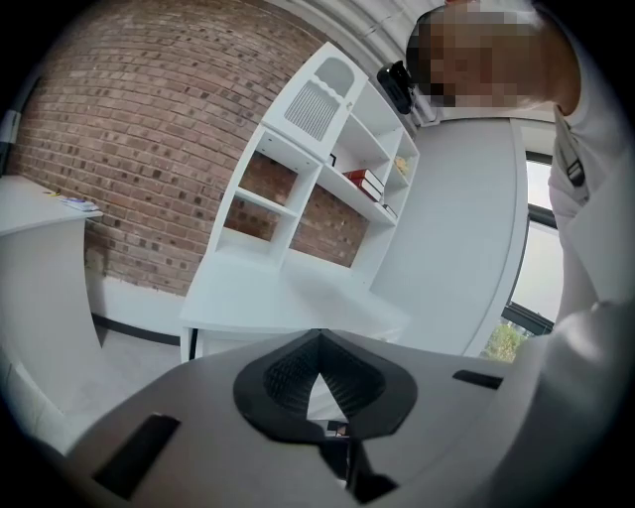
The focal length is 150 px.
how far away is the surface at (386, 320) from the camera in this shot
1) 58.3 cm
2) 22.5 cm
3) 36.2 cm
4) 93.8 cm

1) 58.3 cm

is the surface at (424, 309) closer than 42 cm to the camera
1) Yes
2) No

2) No

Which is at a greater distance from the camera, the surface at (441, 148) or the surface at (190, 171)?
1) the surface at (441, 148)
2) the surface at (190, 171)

1) the surface at (441, 148)

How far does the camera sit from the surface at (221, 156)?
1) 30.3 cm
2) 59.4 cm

2) 59.4 cm

